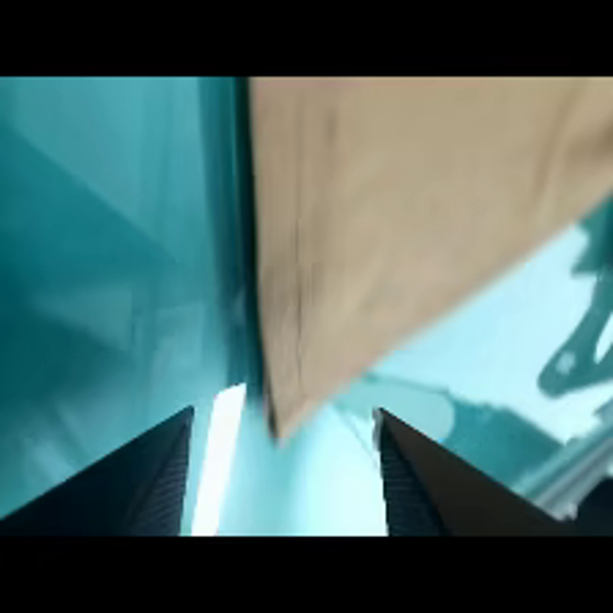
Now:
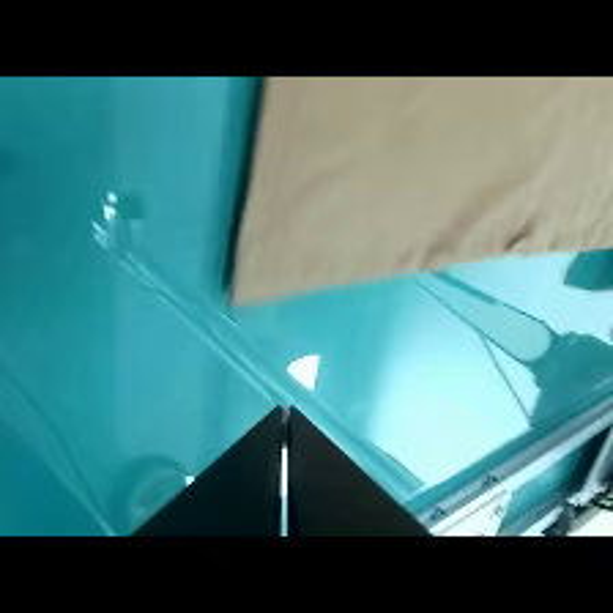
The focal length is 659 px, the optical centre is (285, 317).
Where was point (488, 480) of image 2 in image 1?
out of view
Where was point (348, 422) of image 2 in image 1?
out of view
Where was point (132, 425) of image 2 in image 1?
out of view
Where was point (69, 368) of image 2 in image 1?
out of view
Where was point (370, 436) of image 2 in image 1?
out of view
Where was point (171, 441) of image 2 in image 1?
out of view
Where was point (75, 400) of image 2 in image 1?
out of view
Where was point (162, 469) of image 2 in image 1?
out of view
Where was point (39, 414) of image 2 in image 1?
out of view
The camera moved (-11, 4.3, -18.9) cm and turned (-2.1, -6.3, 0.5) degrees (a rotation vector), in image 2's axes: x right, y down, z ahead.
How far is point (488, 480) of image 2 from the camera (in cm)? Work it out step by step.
Same point in image 1: out of view, so can't triangulate
Depth by eye ~ 57.0 cm
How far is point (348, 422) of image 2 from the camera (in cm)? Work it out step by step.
Same point in image 1: out of view, so can't triangulate
Depth by eye ~ 39.6 cm
